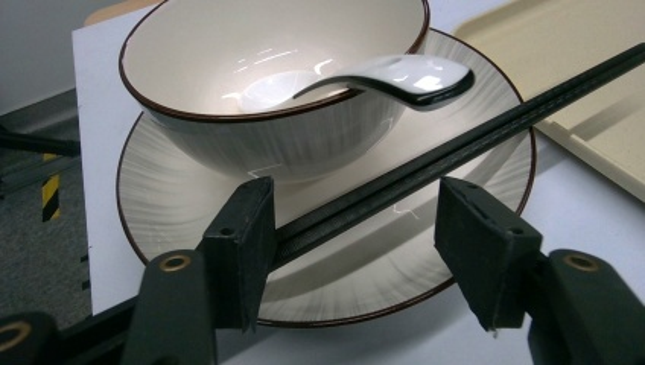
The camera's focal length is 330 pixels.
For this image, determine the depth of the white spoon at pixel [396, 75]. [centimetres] 7.3
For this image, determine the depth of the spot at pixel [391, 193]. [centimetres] 10.4
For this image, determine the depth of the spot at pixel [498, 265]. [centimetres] 6.6
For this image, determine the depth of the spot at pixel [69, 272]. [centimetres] 89.6
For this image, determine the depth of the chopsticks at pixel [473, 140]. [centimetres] 11.8
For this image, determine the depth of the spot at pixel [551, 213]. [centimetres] 14.1
